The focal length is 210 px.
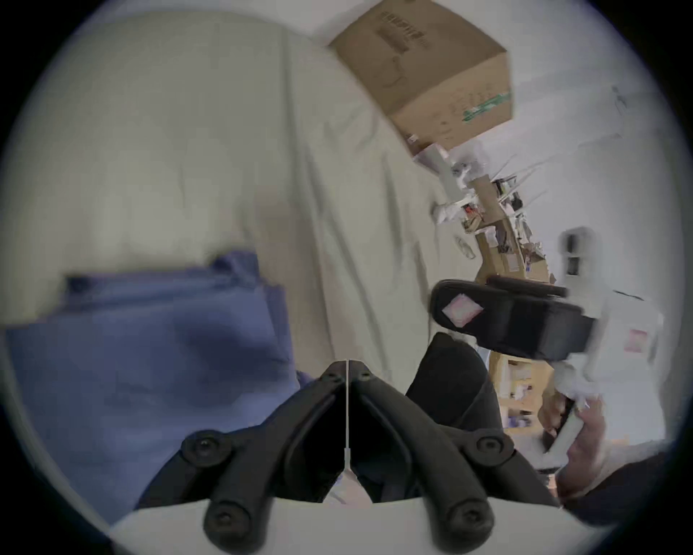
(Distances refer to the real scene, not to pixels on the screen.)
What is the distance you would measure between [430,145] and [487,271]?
2.215 feet

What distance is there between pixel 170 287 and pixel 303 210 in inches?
5.61

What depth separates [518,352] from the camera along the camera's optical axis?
9.6cm

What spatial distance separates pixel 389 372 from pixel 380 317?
69 millimetres

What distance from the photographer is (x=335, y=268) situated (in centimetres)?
21.0

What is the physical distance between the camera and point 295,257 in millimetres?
181

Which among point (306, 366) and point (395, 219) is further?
point (395, 219)

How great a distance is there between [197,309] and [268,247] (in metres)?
0.079

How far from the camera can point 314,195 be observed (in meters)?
0.215

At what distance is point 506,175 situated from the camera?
1.427 metres

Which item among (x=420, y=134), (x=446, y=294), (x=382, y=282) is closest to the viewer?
(x=446, y=294)

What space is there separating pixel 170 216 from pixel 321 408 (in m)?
0.161

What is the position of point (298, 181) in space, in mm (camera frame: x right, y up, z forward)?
(-53, 106, 205)

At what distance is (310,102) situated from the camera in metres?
0.264

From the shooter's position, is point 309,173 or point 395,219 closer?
point 309,173

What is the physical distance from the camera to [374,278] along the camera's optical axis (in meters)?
0.250

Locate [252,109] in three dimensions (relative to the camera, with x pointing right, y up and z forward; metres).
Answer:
(-0.118, 0.210, 0.180)

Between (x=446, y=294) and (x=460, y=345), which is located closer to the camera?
(x=446, y=294)

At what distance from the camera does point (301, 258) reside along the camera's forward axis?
0.185 metres

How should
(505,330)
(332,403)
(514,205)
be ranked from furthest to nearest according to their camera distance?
(514,205), (505,330), (332,403)

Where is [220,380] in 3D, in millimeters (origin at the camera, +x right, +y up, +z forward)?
(-82, -66, 106)

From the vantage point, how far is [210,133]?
140mm

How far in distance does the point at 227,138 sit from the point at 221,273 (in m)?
0.144
